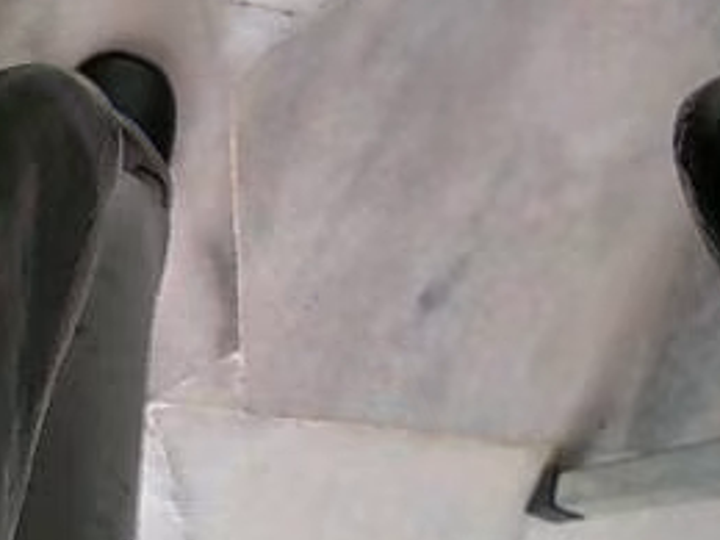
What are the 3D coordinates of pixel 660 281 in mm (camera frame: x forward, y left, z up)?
(702, -177, -4)

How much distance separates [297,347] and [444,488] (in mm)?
129

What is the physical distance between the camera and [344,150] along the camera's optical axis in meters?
0.65

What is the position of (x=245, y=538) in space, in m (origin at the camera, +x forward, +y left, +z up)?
(0.702, 0.071, -0.160)

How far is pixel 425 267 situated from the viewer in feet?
2.21

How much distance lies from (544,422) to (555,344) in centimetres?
4.9

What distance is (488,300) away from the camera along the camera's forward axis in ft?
2.25

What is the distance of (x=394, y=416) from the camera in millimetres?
697

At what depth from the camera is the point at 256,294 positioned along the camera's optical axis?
0.66 m

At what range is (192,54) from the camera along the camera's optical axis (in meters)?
0.62

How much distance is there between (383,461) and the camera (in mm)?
704

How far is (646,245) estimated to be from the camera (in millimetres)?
695

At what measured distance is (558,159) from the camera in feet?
2.21

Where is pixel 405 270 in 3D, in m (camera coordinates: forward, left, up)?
(0.673, -0.025, 0.001)

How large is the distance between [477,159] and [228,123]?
0.482ft

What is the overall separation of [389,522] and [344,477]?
0.133 ft

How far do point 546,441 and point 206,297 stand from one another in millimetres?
227

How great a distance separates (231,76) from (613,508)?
315mm
